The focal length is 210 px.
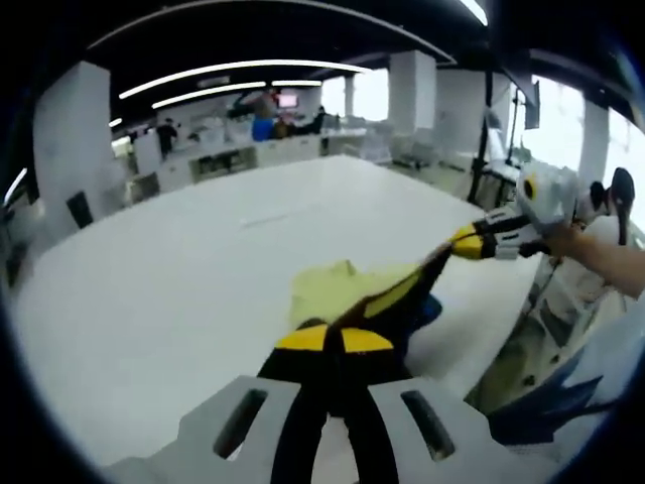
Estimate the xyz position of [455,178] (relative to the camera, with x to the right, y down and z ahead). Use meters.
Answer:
(2.458, -1.140, 3.628)

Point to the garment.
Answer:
[388, 303]

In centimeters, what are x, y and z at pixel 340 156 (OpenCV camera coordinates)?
(5.6, -48.9, 125.1)

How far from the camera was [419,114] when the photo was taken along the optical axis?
137.05 inches

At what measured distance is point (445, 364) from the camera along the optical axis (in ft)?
0.73

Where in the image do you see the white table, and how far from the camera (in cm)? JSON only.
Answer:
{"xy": [181, 292], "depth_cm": 32.8}

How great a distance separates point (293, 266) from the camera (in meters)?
0.41

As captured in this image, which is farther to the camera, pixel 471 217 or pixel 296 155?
pixel 296 155

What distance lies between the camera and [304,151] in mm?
2420

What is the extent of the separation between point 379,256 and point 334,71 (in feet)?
23.28

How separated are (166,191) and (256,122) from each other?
4.244ft

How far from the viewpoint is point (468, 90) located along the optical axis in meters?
3.16

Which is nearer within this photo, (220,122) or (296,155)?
(296,155)

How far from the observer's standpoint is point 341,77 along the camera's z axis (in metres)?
5.57

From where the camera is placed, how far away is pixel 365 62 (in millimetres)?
4221

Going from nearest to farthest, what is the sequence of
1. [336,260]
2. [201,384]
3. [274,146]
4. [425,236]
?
[201,384] → [336,260] → [425,236] → [274,146]

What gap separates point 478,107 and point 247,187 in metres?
4.97

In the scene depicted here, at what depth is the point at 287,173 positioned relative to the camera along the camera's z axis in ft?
3.09

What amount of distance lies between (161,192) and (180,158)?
0.42m
